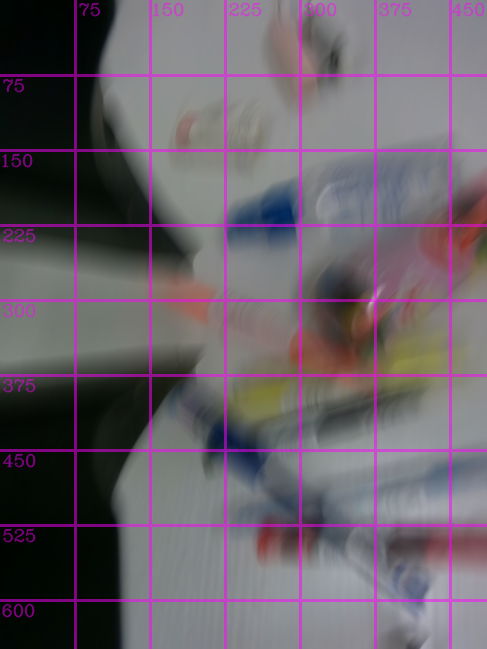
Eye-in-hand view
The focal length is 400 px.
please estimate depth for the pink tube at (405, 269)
17.9 cm

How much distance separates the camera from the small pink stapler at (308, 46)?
25.0 cm

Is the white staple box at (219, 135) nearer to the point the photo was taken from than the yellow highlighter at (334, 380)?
no

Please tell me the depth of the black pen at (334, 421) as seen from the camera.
19.8 cm

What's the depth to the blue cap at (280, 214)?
21.6 cm

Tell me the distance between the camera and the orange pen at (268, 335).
20.7 cm

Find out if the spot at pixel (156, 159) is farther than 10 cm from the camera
yes

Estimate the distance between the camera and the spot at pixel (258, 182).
24.9 cm

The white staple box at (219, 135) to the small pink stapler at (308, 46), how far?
8.2 cm

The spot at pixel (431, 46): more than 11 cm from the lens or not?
yes

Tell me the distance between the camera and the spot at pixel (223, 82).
27.6 cm

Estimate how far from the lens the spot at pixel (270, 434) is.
19.8 cm

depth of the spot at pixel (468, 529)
18.2 cm

